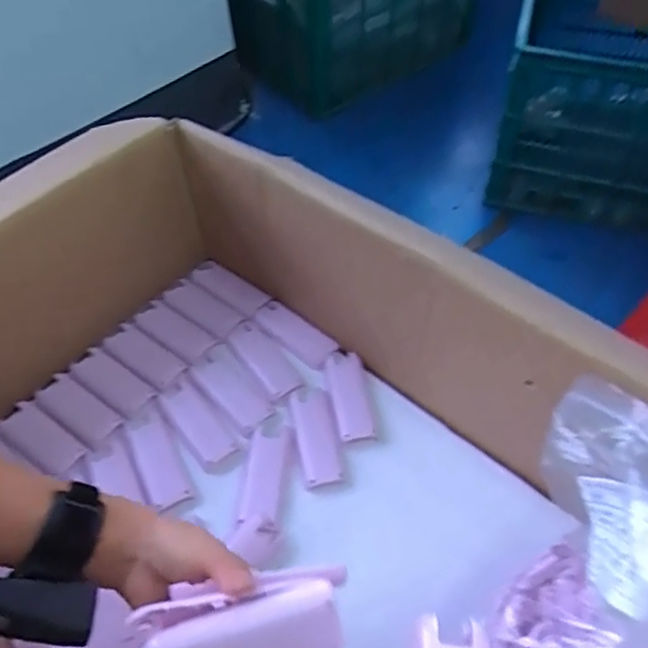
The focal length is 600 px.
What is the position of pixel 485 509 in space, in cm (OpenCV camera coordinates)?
(14.8, 17.0, 55.0)

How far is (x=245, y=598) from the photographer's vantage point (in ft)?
1.07

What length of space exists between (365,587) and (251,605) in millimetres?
226

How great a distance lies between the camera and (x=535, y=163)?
4.336 ft

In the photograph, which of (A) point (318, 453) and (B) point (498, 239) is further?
(B) point (498, 239)

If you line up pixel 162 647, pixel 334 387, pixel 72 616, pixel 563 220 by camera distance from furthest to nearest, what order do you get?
1. pixel 563 220
2. pixel 334 387
3. pixel 72 616
4. pixel 162 647

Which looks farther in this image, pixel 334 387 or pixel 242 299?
pixel 242 299

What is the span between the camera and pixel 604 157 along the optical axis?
125.8 cm

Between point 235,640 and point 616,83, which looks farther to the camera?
point 616,83

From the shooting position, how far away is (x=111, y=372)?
0.65 m

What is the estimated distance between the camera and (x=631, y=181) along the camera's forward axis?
1.26m

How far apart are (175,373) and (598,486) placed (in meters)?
0.44

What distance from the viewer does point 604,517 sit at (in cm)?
34.5

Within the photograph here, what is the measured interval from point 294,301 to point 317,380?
0.10 meters

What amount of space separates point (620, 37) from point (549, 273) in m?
0.56

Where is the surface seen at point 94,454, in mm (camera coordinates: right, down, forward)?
(-226, 128, 589)

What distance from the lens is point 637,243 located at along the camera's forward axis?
1.32 metres

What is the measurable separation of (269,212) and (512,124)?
88.3 cm

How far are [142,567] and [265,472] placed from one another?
193 mm

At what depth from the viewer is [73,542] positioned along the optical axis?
38.4 cm

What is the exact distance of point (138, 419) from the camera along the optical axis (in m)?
0.62

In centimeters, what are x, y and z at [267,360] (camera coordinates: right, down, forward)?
(-6.1, 3.9, 65.3)

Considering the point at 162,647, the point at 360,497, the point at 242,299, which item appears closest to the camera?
the point at 162,647
